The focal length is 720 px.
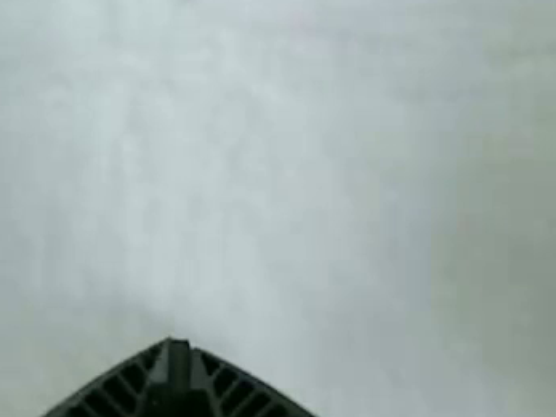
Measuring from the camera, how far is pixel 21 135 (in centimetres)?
16.6

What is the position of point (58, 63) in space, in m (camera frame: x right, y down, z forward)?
(-0.051, -0.034, 0.169)

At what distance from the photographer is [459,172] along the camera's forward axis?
0.148 m

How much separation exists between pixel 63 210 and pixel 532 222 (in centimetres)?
9.8

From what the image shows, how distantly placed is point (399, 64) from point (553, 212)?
43 millimetres

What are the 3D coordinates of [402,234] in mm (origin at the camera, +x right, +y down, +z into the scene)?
(25, 5, 146)

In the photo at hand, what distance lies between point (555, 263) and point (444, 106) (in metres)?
0.038

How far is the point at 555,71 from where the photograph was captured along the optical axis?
5.88 inches

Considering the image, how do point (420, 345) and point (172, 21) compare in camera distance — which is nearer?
point (420, 345)

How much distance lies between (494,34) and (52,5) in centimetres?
10.0

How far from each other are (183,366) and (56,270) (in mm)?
49

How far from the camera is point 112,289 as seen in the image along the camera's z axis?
154 millimetres

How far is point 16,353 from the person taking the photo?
0.504 ft

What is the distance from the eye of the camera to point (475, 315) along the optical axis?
0.140 m

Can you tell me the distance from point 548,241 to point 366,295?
36 millimetres

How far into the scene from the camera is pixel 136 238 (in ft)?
0.510

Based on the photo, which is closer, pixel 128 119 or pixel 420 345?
pixel 420 345

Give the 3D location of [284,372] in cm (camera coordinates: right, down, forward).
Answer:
(0.1, 3.3, 14.3)

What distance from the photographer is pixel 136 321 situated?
0.151m

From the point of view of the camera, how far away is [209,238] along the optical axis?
15.3 cm

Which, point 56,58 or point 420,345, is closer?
point 420,345
